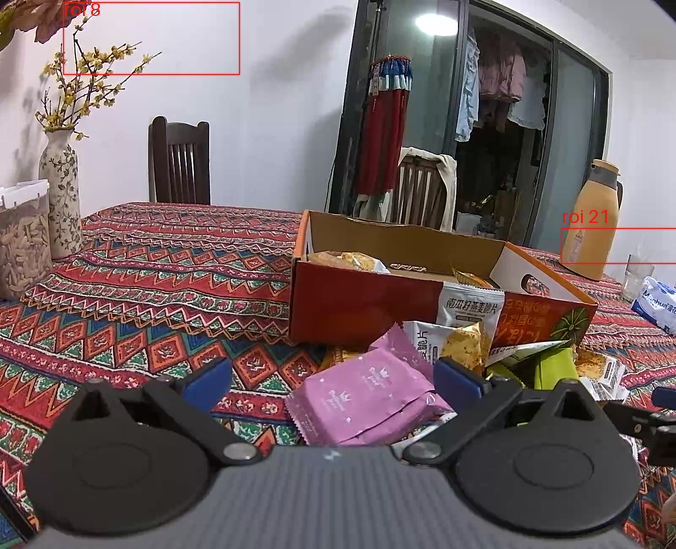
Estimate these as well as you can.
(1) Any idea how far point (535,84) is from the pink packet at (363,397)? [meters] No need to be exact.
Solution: 3.4m.
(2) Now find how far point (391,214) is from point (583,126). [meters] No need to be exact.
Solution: 2.1m.
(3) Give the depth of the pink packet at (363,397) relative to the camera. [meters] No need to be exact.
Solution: 0.2m.
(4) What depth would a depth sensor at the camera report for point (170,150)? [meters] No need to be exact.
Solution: 0.8m.
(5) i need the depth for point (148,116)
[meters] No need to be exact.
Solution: 0.7m.
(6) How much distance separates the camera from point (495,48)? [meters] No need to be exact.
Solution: 2.1m.
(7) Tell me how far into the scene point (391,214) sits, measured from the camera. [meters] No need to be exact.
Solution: 1.7m.
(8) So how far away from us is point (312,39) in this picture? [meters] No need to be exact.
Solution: 1.5m.
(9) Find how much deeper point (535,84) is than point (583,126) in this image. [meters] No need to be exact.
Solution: 0.3m.
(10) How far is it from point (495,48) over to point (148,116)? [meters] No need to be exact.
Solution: 3.0m.
